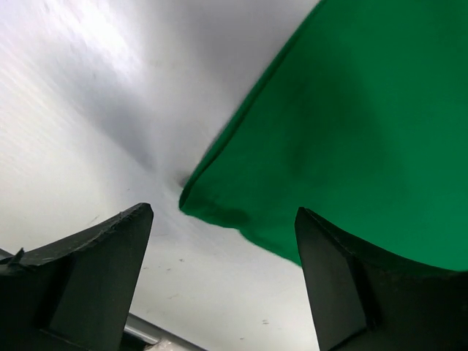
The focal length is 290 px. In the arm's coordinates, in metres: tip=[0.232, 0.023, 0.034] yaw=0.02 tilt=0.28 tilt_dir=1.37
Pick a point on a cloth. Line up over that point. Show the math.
Cloth: pixel (349, 131)
Going straight down, the gripper lands at: (221, 185)
Gap right in the picture ≈ 0.067 m
Gap up in the picture ≈ 0.034 m
Picture right, in the arm's axes = (cos(yaw), sin(yaw)) = (cos(0.02), sin(0.02)) = (1.000, 0.020)
Picture up, in the arm's axes = (-sin(yaw), cos(yaw)) = (-0.020, 1.000)
Move = gap right * picture right + gap up * picture up = 0.067 * (1.000, 0.020) + 0.034 * (-0.020, 1.000) = (0.066, 0.035) m
Goal = tip + move = (0.232, 0.023) + (0.066, 0.035) = (0.298, 0.058) m
Distance to move = sqrt(0.066^2 + 0.035^2) = 0.075 m
Lined up before moving (within 0.02 m)? 0.075 >= 0.02, so no
